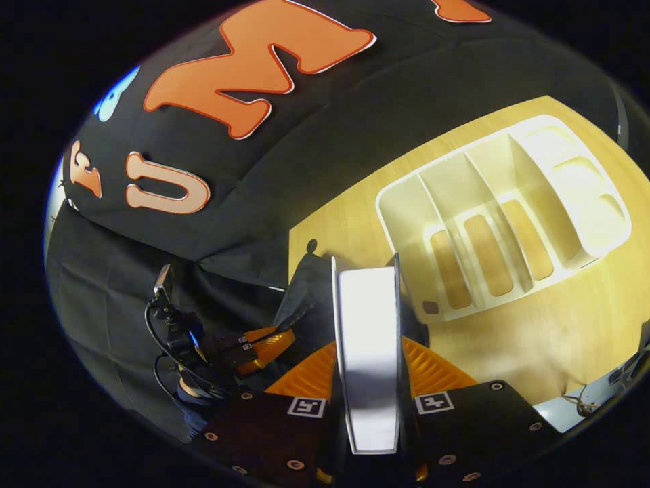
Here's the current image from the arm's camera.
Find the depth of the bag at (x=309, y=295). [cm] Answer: Close to 52.3 cm.
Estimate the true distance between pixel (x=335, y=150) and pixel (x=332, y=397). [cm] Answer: That's roughly 54.7 cm.
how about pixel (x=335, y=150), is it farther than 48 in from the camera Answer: No.
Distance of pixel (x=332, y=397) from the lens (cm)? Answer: I'd estimate 6.8 cm.
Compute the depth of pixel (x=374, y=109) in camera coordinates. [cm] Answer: I'd say 38.0 cm.
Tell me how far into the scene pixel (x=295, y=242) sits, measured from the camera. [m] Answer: It's 0.844 m away.
